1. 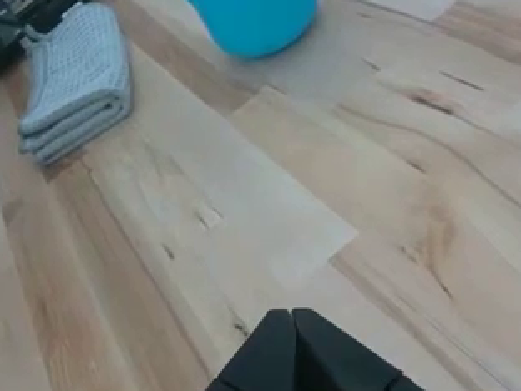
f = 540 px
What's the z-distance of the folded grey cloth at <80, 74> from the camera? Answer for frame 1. roughly 0.483 metres
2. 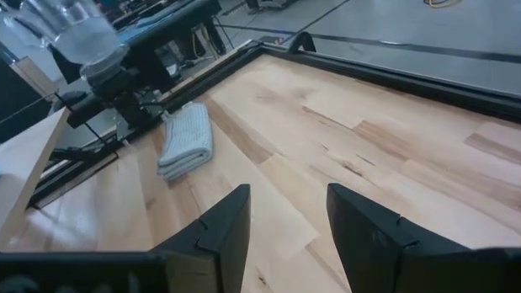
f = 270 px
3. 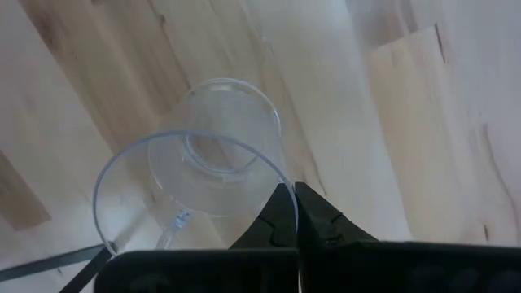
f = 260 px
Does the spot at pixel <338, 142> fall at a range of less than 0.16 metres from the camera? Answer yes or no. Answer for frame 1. no
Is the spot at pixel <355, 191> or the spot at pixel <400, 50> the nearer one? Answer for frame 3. the spot at pixel <400, 50>
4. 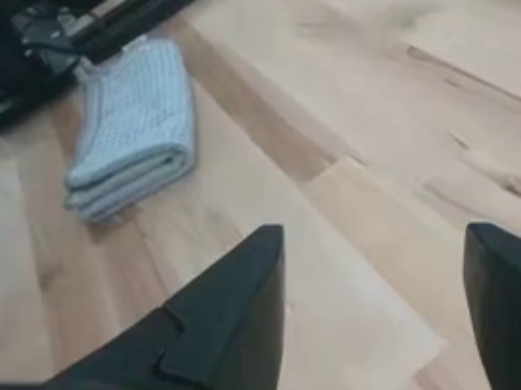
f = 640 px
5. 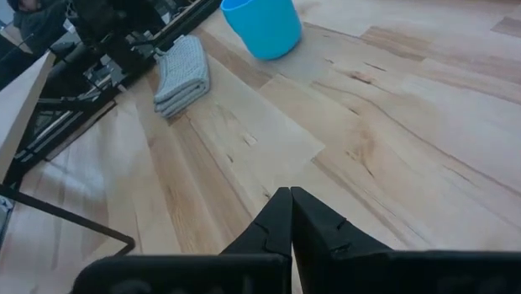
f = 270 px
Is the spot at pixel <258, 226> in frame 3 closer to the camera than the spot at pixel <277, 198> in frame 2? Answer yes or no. yes
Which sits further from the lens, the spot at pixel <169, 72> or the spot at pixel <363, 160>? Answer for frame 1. the spot at pixel <169, 72>
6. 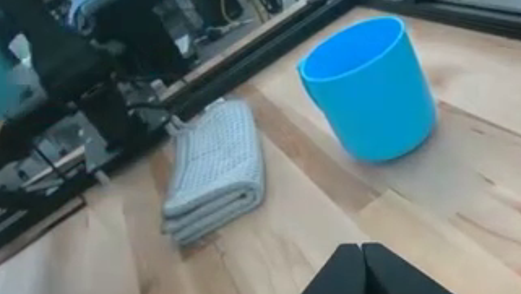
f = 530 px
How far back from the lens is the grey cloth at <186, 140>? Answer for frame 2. roughly 0.504 metres
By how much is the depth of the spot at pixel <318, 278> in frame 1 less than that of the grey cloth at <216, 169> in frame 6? 0.262 metres
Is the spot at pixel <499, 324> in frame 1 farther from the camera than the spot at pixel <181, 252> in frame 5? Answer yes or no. no
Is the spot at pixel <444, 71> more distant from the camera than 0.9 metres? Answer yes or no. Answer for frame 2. yes
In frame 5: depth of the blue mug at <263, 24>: roughly 0.344 metres
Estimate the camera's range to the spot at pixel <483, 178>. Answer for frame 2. roughly 0.252 metres
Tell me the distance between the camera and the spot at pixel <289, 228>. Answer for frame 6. roughly 0.422 metres
